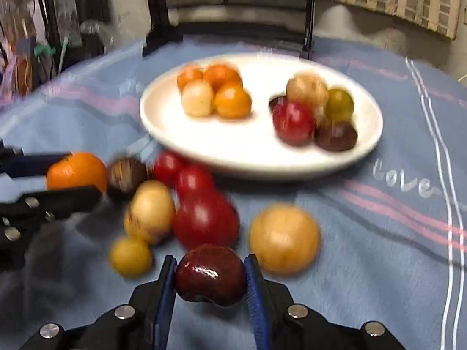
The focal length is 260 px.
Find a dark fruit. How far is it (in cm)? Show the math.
Position in the image: (210, 272)
Endpoints: (207, 301), (216, 245)
Apparent size = sqrt((216 - 207)^2 + (301 - 245)^2) = 57 px
Real size ≈ 2.4 cm
Distance from the camera = focal length * real size / apparent size = 260 * 2.4 / 57 = 10.9 cm
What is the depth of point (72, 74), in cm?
44.1
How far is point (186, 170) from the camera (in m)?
0.19
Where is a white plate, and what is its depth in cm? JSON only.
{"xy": [247, 149], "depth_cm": 23.1}
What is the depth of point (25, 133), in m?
0.32
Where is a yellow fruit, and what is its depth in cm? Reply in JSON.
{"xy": [130, 255], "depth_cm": 15.1}
